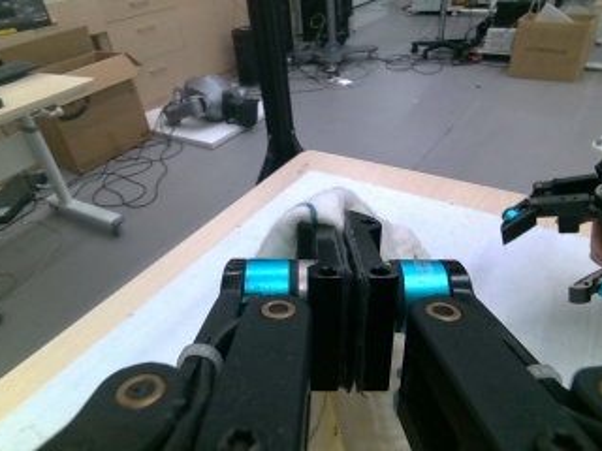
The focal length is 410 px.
What depth does the camera see pixel column 168, row 42 at? Tell me briefly.
Answer:
2.8 m from the camera.
I want the one farther from the camera, pixel column 243, row 126 or pixel column 360, row 46. Tell me briefly.
Answer:
Pixel column 360, row 46, by depth.
Hey, which is nearer the camera, pixel column 471, row 273 or pixel column 228, row 40? Tell me briefly.
Answer:
Pixel column 471, row 273.
Which is closest to the camera between pixel column 239, row 77 and pixel column 157, row 230? Tell me briefly.
Answer:
Pixel column 157, row 230.
Could you work out the distance between pixel column 228, row 40 and pixel column 239, row 77? Tell me briefly.
Answer:
About 0.3 m.
Now find how far pixel column 168, row 42 is from pixel column 471, row 273. Tell me briefly.
Answer:
Roughly 2.9 m.
Compute the norm of the vector from pixel column 360, row 46 to pixel column 243, row 126. Answer in a sentence.
Answer:
They're about 1.7 m apart.
